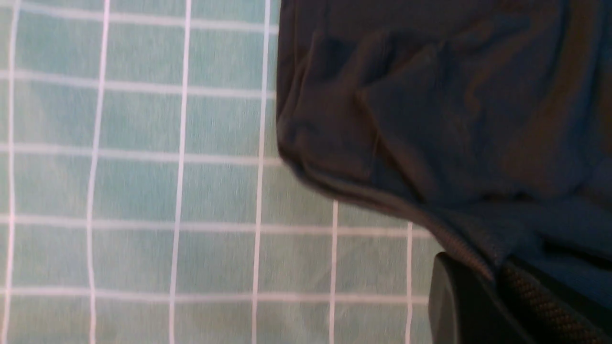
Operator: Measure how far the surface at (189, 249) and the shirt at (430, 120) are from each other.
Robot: 16.2 cm
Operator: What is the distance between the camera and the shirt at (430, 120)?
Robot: 25.6 cm
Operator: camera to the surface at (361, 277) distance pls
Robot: 26.7 cm
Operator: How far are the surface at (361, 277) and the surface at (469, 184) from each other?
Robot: 8.5 cm
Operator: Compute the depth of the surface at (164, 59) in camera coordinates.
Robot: 25.9 cm
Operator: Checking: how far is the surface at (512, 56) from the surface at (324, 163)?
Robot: 12.9 cm
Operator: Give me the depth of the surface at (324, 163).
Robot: 25.4 cm
